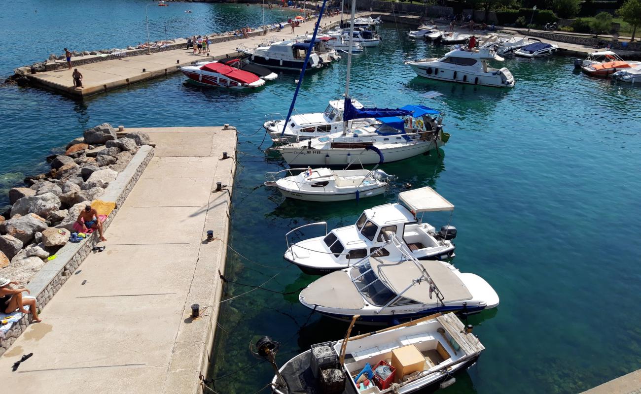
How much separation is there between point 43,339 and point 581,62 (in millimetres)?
66094

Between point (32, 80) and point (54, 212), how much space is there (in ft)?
95.0

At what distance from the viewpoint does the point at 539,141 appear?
109ft

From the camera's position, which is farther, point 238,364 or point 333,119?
point 333,119

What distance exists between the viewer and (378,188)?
23.5 metres

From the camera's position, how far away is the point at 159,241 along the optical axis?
16594 mm

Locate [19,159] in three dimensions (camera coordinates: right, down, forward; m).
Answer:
(-18.70, -2.35, 26.19)

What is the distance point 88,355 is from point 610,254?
21830 mm

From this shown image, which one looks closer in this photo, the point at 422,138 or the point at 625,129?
the point at 422,138

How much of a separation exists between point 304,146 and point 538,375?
1705 cm

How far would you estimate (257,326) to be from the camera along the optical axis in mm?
14781

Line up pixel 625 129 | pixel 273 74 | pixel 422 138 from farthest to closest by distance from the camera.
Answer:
pixel 273 74
pixel 625 129
pixel 422 138

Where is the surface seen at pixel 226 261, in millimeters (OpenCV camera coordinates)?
(-3932, 2680, 17531)

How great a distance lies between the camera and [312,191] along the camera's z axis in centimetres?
2230

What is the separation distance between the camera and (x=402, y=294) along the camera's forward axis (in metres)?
13.8

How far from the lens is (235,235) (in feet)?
65.0

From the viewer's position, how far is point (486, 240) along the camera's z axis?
67.8 ft

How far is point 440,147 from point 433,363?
21327mm

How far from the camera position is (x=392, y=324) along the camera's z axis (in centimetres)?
1425

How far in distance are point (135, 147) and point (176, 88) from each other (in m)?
19.4

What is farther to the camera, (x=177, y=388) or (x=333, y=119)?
(x=333, y=119)

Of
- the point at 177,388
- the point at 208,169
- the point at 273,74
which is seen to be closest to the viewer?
the point at 177,388

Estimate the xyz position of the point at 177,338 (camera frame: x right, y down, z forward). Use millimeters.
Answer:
(-4149, 4106, 12234)
